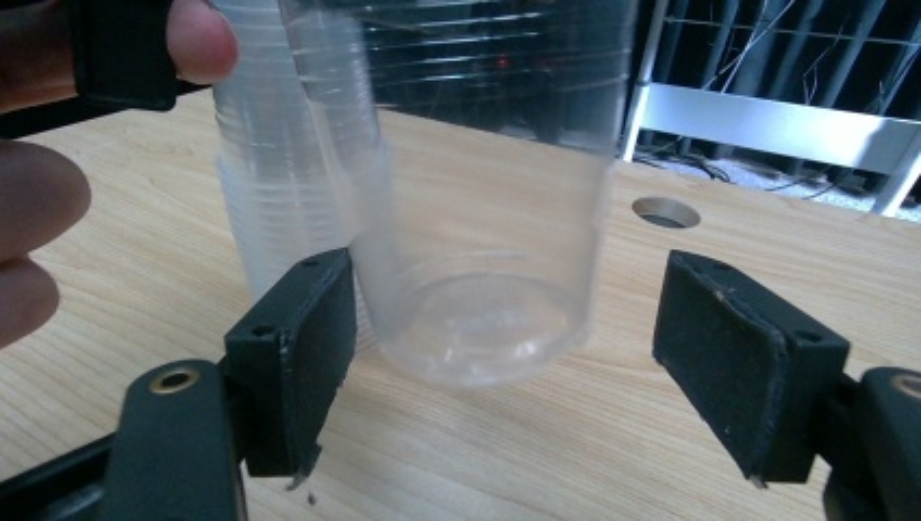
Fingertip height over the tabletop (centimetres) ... 10
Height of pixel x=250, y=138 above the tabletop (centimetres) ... 11
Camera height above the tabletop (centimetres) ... 17
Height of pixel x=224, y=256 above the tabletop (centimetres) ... 0
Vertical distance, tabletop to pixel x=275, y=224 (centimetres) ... 7
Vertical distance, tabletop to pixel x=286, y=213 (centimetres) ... 8
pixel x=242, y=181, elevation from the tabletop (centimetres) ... 9
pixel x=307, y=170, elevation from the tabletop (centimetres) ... 10
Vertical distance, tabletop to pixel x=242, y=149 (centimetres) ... 10
